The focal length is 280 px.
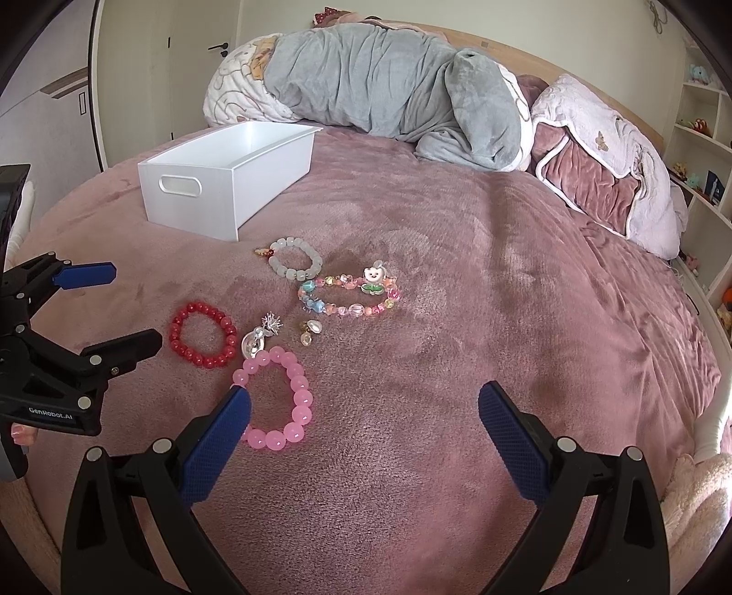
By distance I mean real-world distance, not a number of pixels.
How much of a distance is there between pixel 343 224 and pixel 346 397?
0.231m

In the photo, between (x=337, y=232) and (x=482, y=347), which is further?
(x=337, y=232)

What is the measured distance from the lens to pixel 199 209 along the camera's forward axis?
0.298m

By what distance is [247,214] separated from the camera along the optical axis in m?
0.339

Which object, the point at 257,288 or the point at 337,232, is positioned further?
the point at 337,232

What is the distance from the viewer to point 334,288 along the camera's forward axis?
0.843 feet

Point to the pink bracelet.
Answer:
(277, 405)

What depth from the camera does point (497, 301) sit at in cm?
25.8

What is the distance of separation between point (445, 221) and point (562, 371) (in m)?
0.240

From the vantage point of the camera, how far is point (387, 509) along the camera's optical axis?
0.392ft

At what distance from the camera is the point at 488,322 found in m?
0.236

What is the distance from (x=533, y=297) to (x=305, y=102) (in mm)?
850

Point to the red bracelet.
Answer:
(202,334)

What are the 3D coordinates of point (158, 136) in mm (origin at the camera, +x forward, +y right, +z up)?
(1614, -1808, 1467)

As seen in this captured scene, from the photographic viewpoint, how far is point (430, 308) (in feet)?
0.783

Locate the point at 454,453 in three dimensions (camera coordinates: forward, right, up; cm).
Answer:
(14.8, 5.4, -9.1)

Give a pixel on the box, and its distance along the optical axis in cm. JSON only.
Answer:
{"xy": [229, 181], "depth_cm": 26.5}

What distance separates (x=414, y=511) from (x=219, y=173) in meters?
0.351

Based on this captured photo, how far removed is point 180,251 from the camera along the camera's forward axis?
0.943 ft

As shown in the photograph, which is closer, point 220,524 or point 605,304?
point 220,524
